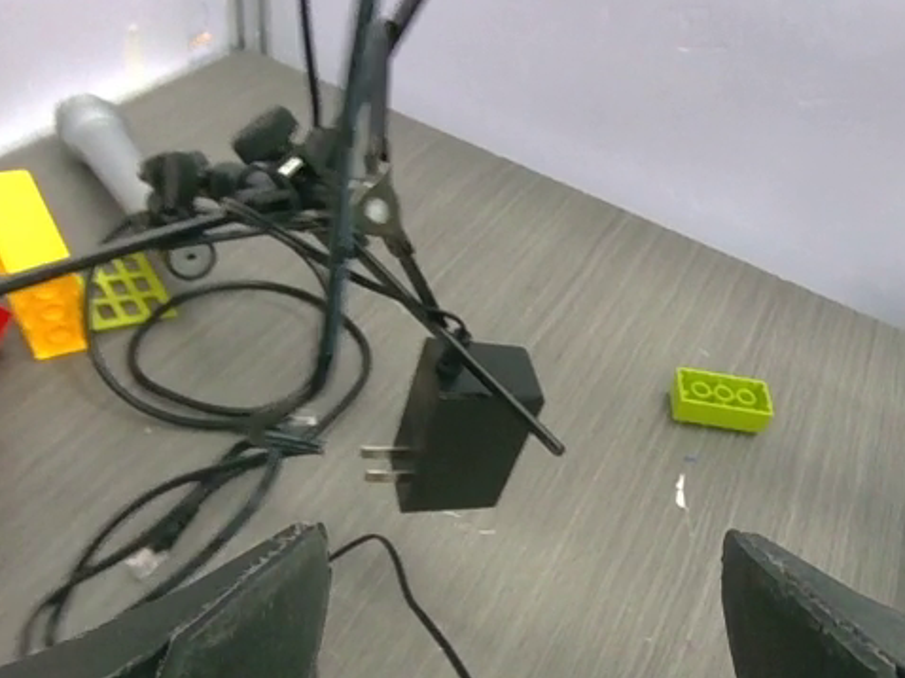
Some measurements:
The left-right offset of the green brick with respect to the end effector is 12.3 cm to the right.
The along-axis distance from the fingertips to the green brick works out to 29.1 cm.
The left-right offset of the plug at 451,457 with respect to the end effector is 3.0 cm to the left.
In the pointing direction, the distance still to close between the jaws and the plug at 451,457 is 11.8 cm.
